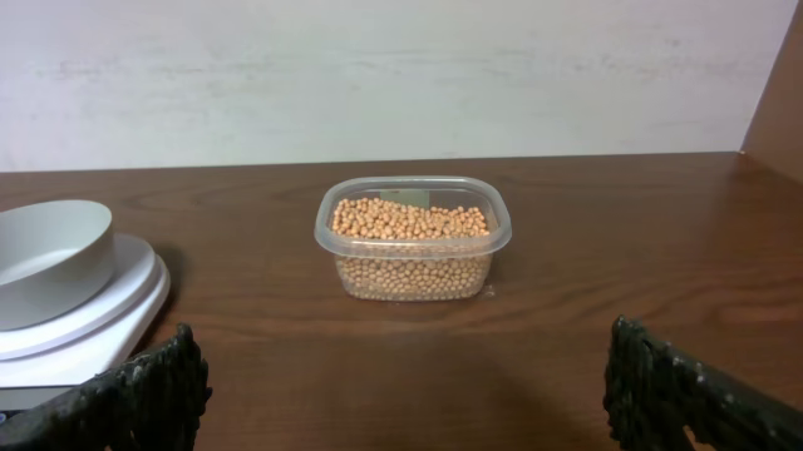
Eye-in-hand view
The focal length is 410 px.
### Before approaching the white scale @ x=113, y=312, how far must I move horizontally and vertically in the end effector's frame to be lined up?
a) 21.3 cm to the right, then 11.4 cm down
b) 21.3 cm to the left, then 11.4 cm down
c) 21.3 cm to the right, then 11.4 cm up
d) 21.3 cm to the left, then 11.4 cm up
b) 21.3 cm to the left, then 11.4 cm down

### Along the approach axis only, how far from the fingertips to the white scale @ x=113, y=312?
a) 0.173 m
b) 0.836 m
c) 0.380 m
a) 0.173 m

